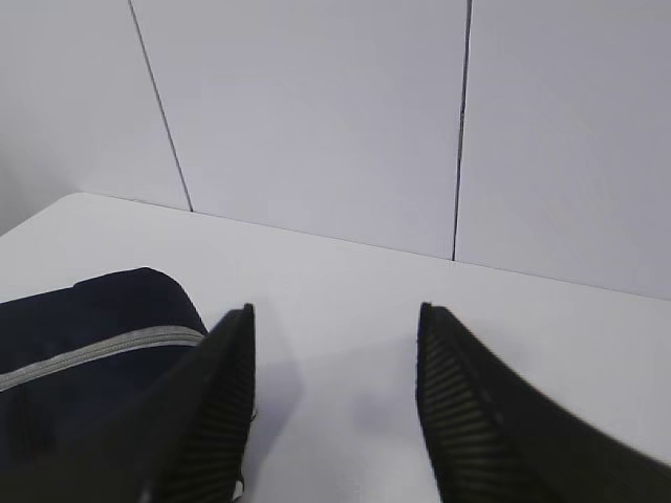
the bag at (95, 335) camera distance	0.302 meters
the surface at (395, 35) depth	0.495 meters
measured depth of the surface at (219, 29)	0.578 meters
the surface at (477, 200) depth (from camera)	0.566 meters
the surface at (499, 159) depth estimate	0.526 meters
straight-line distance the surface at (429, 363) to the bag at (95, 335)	0.255 meters
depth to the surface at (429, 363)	0.106 meters
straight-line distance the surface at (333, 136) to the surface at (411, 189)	0.109 meters
